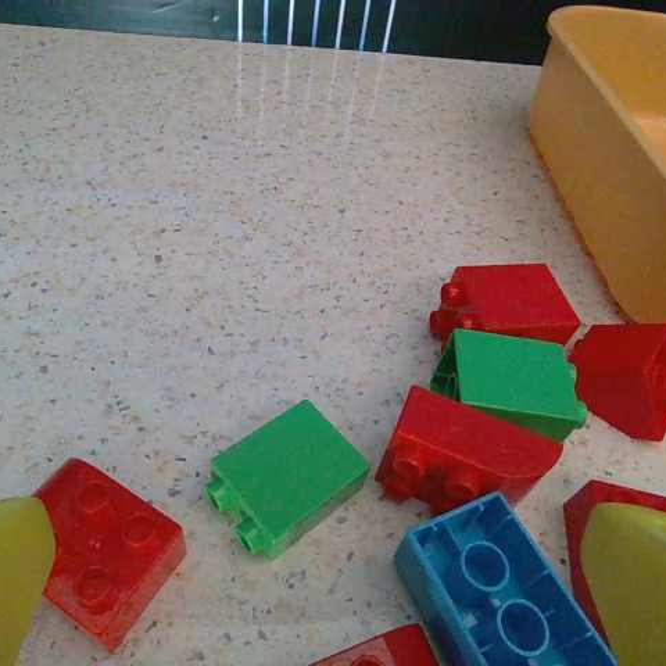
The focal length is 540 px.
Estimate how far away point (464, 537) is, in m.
0.156
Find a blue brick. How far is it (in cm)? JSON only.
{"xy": [496, 590], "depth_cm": 13.7}
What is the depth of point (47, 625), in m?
0.141
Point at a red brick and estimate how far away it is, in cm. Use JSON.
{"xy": [111, 548], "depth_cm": 13.7}
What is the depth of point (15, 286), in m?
0.218
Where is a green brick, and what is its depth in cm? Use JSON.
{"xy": [286, 476], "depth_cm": 16.0}
